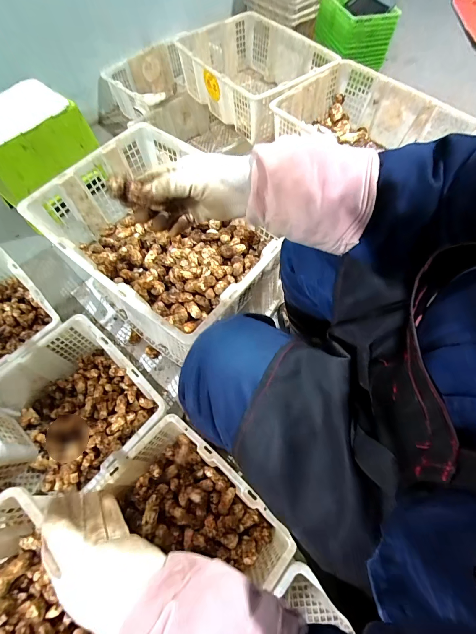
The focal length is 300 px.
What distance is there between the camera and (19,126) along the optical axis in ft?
2.982

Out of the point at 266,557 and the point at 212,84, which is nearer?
the point at 266,557

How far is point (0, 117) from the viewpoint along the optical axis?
2.918 ft

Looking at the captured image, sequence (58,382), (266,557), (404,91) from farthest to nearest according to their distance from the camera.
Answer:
(404,91) → (58,382) → (266,557)

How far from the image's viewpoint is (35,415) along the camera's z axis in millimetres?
785

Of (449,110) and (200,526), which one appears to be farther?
(449,110)

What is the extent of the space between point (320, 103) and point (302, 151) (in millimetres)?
855

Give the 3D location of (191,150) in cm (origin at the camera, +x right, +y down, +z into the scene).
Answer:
(-10.7, -38.0, 67.4)

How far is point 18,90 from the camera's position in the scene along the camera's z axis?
913mm

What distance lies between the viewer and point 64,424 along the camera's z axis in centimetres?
71.5

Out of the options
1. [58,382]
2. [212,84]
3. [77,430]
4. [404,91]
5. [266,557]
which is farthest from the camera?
[212,84]

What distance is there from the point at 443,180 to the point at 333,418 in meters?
0.254

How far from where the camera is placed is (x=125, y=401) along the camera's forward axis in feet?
2.426

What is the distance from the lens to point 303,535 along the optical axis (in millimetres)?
289

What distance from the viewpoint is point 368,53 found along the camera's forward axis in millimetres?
1288

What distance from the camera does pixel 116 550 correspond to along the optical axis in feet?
0.878

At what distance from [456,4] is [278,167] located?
8.697 feet

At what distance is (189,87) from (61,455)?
4.422ft

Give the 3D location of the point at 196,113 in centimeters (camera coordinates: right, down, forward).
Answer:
(-18.1, -88.3, 128.0)

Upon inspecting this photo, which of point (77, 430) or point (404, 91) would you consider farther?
point (404, 91)

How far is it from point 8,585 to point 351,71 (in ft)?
4.870

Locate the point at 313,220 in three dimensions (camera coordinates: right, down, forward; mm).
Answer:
(82, -105, 321)

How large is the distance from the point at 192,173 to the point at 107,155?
1.568 ft
